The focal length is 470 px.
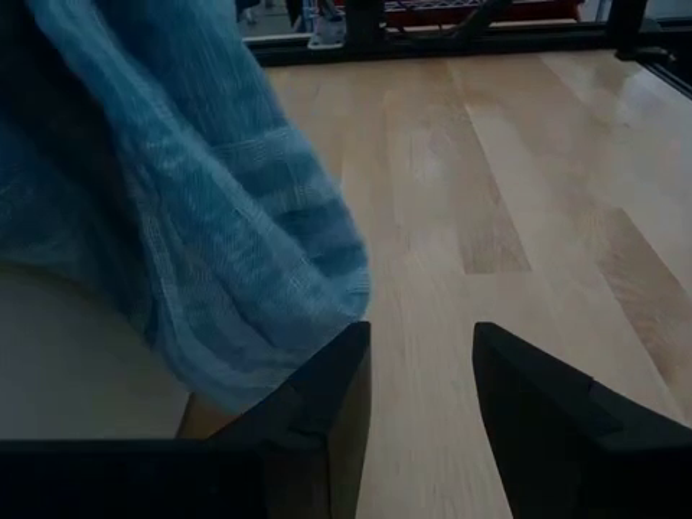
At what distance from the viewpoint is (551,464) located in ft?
0.22

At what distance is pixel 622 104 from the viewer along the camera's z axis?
480 mm

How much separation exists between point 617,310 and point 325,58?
546 mm

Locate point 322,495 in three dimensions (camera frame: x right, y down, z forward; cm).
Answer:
(-0.3, 2.9, 5.6)

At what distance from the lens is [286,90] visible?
0.59 metres

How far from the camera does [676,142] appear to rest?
16.04 inches

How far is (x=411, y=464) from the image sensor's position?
201 mm

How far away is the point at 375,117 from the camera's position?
0.50 meters

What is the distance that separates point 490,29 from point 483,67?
9.2 centimetres

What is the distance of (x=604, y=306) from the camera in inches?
10.26

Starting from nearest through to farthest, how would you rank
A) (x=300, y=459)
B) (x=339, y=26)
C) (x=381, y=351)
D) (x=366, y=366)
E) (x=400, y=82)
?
(x=300, y=459), (x=366, y=366), (x=381, y=351), (x=400, y=82), (x=339, y=26)

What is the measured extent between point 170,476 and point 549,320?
25.6 cm

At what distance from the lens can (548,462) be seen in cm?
6.8

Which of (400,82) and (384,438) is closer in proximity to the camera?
(384,438)

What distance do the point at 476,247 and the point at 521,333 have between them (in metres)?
0.08

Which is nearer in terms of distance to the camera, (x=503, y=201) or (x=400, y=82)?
(x=503, y=201)

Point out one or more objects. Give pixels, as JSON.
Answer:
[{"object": "hanging shirt", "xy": [180, 189]}, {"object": "box wall", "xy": [36, 362]}]

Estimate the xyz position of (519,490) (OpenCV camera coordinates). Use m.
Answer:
(0.031, 0.041, 0.079)
